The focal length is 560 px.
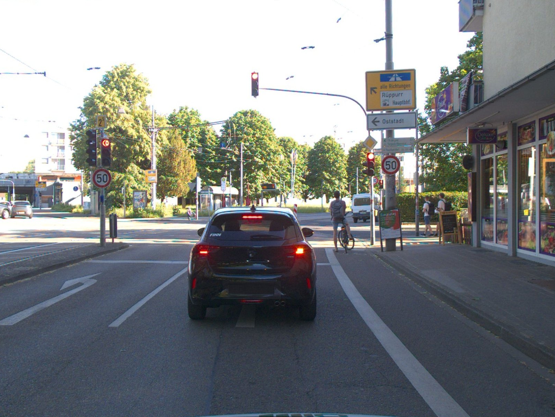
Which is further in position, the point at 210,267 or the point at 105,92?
the point at 105,92

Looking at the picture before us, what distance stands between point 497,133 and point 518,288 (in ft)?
24.6

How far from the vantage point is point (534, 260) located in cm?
1261

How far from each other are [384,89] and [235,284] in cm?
1216

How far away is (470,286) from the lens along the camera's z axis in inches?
367

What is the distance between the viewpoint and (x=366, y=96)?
17630 mm

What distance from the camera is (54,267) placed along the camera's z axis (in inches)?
482

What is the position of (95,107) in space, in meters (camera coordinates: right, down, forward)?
(-18.53, -9.80, 56.70)

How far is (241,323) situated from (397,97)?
40.4 ft

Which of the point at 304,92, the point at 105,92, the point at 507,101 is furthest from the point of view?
the point at 105,92

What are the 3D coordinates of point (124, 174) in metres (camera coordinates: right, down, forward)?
(-16.35, -3.39, 59.55)

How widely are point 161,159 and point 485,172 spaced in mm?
51082

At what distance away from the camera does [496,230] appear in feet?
50.5

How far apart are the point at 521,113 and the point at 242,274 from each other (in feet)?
28.4

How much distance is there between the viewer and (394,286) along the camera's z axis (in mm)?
10361

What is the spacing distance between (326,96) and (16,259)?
11782mm

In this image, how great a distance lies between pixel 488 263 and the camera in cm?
1239

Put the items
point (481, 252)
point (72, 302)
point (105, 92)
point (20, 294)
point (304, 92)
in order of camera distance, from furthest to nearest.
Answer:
point (105, 92), point (304, 92), point (481, 252), point (20, 294), point (72, 302)

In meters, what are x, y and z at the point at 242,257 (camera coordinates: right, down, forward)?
(-0.44, 0.58, 6.94)

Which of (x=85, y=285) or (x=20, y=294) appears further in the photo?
(x=85, y=285)

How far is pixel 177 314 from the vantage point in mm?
7673

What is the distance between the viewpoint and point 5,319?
7163mm
